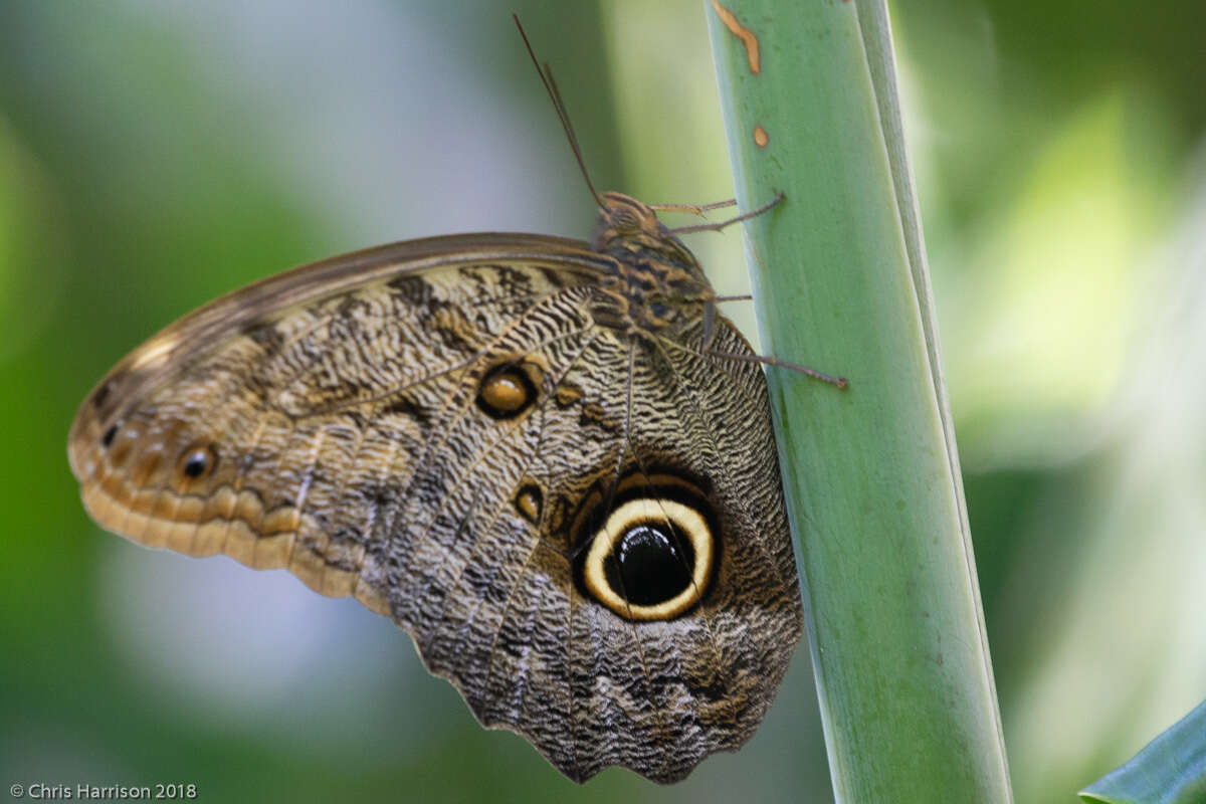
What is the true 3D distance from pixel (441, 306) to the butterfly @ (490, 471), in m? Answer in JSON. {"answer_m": 0.021}
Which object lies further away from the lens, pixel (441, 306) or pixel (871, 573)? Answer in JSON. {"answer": "pixel (441, 306)"}
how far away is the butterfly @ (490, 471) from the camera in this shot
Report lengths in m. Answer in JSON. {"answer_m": 0.164}
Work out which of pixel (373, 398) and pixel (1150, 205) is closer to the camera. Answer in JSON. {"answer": "pixel (373, 398)"}
